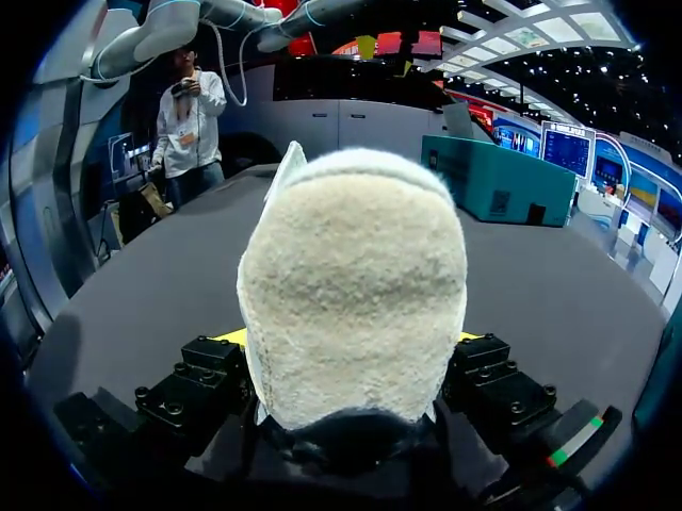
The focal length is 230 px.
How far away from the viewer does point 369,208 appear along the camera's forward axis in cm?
4.4

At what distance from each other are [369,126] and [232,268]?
2470mm

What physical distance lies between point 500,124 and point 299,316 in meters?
5.938

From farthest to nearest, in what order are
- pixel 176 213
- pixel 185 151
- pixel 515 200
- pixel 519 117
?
1. pixel 519 117
2. pixel 185 151
3. pixel 176 213
4. pixel 515 200

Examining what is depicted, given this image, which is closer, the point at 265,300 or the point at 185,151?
the point at 265,300

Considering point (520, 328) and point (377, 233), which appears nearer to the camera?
point (377, 233)

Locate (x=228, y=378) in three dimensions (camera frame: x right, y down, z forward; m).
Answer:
(-0.042, 0.048, 0.063)

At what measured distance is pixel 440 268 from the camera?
0.047 m

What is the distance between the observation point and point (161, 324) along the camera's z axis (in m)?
0.136

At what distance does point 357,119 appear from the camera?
2.219 meters

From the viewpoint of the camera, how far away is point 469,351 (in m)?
0.071

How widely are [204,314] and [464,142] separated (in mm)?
498

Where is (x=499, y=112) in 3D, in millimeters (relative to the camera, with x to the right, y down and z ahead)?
(3590, -3111, 3698)

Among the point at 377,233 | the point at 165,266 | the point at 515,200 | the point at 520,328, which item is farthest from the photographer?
the point at 515,200

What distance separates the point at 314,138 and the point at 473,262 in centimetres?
241.2

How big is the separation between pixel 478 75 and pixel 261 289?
19.970ft

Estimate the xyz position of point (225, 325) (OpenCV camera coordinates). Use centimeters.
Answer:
(-9.3, 6.2, 15.0)

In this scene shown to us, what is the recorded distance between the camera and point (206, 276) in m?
0.202

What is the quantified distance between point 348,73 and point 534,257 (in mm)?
2678

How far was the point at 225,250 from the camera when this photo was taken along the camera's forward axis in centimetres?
24.9

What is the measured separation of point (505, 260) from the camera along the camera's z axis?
9.35 inches

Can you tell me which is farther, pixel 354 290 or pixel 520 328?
pixel 520 328

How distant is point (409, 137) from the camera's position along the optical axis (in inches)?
91.67
